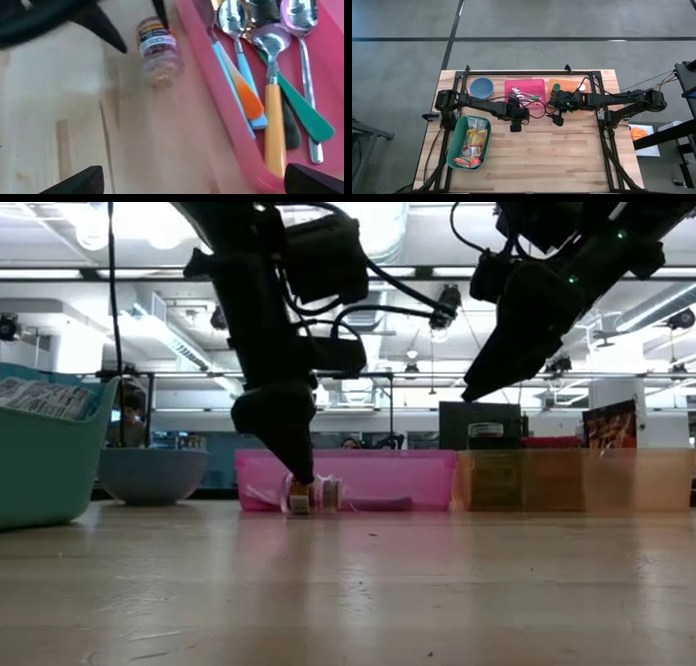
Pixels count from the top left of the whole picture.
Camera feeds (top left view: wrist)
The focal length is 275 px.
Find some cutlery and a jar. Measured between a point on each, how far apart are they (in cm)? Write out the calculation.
Cutlery: pixel (272, 56), depth ≈ 27.1 cm
Jar: pixel (158, 45), depth ≈ 24.6 cm
Gap in the image plane ≈ 11.2 cm
Depth gap = 27.1 - 24.6 = 2.5 cm
Total distance = √(gap in the image plane² + depth gap²) = √(11.2² + 2.5²) = 11.5 cm
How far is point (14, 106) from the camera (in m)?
0.27
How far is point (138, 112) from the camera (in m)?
0.26
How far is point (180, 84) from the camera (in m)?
0.28
